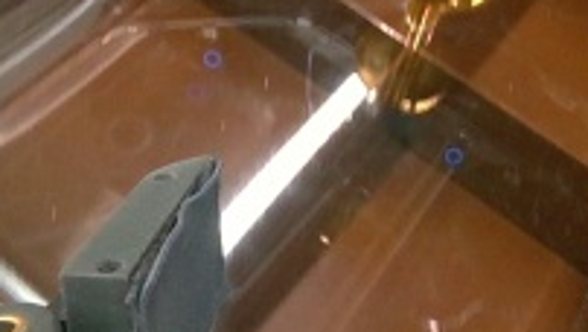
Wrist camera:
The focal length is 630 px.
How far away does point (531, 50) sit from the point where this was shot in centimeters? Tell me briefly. The camera is 25.5 cm from point (531, 50).
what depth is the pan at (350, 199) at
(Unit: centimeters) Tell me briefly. 21.8 cm.
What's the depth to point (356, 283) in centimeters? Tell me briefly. I'd estimate 20.4 cm.
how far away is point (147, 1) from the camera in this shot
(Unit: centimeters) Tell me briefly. 25.3 cm.
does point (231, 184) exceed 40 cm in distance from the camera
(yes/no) no
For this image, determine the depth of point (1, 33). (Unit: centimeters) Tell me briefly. About 23.4 cm.
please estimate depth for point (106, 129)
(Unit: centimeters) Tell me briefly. Its depth is about 22.6 cm.
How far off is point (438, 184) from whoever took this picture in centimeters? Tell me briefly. Roughly 22.1 cm from the viewpoint.
